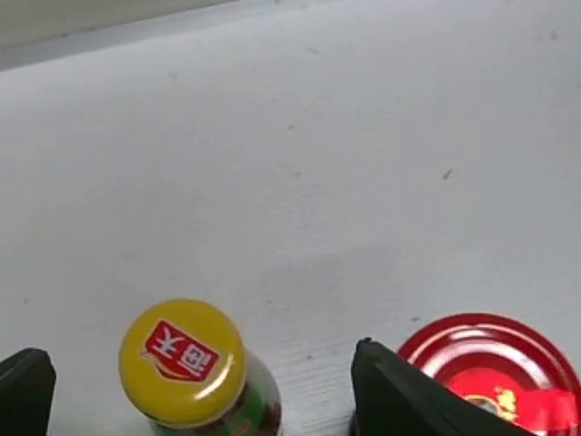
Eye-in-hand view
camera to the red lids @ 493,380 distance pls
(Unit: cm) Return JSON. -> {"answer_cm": 22.2}
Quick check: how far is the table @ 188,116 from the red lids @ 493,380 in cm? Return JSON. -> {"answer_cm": 26.4}
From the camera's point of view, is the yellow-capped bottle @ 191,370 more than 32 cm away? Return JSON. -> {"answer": false}
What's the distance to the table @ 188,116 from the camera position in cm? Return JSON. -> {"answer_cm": 42.0}
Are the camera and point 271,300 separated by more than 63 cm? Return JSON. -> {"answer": false}
